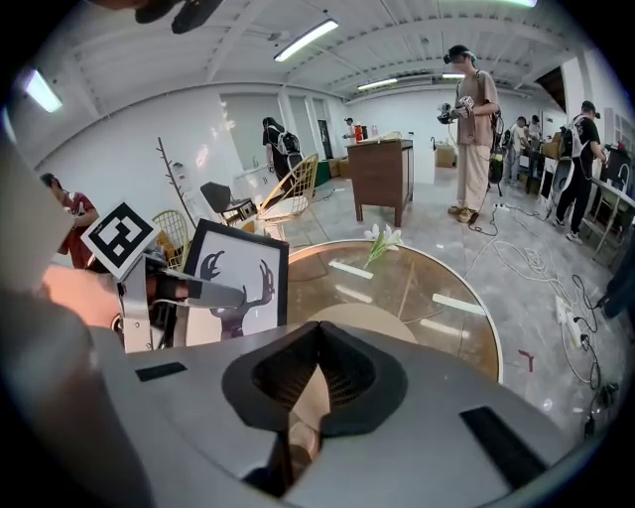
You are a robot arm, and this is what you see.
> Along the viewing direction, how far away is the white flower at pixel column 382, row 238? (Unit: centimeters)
39.6 centimeters
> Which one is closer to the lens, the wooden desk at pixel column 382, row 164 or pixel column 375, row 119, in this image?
the wooden desk at pixel column 382, row 164
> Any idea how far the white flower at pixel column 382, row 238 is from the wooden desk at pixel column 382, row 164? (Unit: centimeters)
98.9 centimeters
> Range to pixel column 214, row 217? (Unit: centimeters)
236.4 centimeters
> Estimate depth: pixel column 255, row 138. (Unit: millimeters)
2648 millimeters
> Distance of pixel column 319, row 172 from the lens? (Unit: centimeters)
341.7 centimeters
